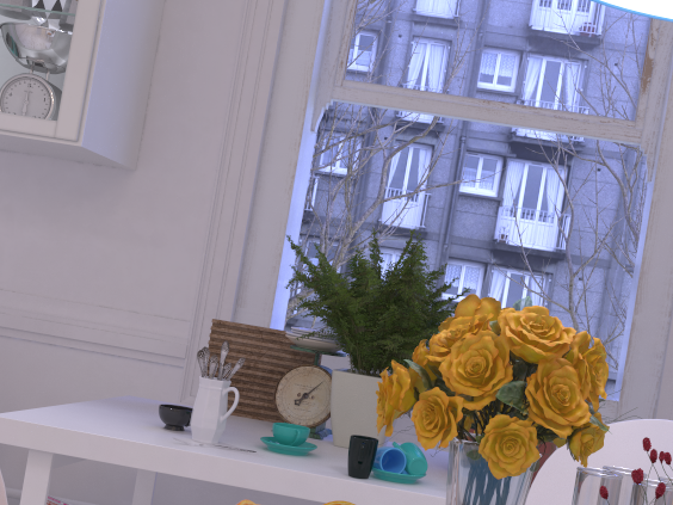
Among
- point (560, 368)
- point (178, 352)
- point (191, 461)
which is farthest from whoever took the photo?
point (178, 352)

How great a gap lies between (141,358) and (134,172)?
1.78 feet

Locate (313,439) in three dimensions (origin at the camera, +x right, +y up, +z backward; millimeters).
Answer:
(-54, -441, -2484)

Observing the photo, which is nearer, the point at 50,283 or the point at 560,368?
the point at 560,368

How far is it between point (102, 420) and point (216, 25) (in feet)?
4.47

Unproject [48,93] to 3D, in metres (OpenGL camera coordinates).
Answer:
(-0.73, 0.40, -2.80)

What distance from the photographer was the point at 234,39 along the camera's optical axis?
3.14 metres

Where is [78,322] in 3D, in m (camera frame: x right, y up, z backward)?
(-0.75, -0.21, -3.13)

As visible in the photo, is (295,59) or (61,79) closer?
(61,79)

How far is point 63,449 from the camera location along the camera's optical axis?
2.07 m

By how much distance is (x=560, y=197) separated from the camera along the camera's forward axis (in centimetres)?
624

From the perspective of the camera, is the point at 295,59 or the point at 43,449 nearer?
the point at 43,449

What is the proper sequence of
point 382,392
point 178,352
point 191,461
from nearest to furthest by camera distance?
point 382,392 < point 191,461 < point 178,352

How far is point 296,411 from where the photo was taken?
2546 mm

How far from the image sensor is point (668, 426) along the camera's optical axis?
164 centimetres

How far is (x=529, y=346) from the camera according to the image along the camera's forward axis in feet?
3.16

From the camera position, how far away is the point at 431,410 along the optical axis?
1022mm

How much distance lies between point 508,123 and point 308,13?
669 millimetres

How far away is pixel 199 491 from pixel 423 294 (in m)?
1.06

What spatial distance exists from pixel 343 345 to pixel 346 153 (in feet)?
13.5

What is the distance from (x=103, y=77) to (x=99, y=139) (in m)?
0.16

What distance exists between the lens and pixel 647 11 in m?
1.48

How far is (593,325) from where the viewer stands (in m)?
6.14
